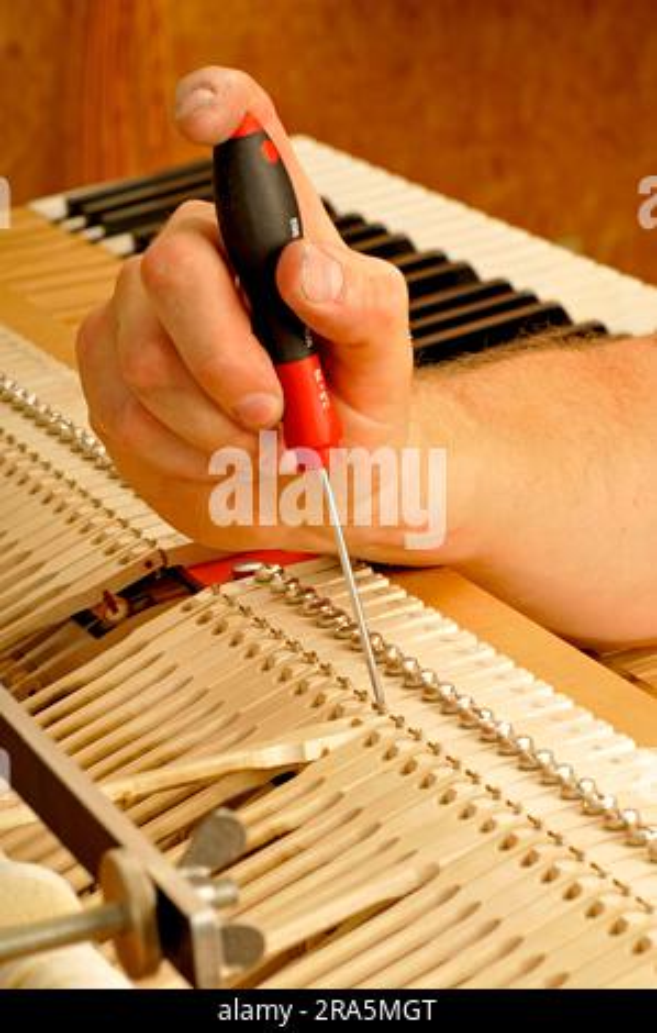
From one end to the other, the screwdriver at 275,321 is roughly 19.5 cm.
